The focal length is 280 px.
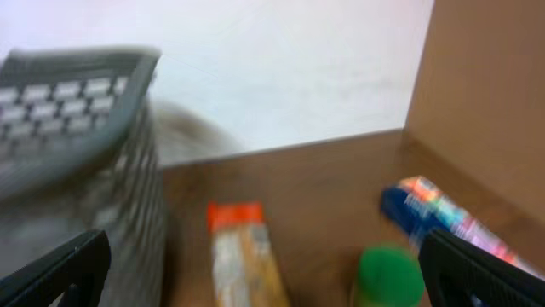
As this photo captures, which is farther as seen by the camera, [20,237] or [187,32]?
[187,32]

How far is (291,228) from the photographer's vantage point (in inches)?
17.98

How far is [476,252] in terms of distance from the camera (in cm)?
7.3

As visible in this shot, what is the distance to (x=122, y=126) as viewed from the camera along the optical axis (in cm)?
18.8

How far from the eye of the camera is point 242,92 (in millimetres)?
582

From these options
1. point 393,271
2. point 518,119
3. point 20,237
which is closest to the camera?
point 20,237

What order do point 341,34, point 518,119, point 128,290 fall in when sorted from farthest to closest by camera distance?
point 341,34
point 518,119
point 128,290

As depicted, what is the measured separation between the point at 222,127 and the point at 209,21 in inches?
8.49

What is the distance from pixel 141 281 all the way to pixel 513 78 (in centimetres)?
60.8

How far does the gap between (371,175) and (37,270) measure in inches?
22.28

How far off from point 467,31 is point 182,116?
0.581 meters

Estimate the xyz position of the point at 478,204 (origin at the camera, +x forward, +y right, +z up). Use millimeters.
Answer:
(483, 368, -92)

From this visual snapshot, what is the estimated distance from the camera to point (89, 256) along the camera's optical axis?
0.083 m

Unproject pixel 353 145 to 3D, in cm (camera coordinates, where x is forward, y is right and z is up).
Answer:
(66.6, 20.2, 1.7)

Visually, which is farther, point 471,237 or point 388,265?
point 471,237

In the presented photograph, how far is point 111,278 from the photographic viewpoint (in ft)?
0.713

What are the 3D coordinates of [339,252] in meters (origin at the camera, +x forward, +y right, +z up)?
(0.412, 0.104, -0.150)

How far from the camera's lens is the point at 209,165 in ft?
2.046

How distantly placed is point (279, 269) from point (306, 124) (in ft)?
1.191

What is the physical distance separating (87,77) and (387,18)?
55.9 cm

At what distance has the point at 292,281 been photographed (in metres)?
0.375

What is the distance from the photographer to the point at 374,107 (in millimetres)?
683

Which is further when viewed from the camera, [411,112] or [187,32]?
[411,112]
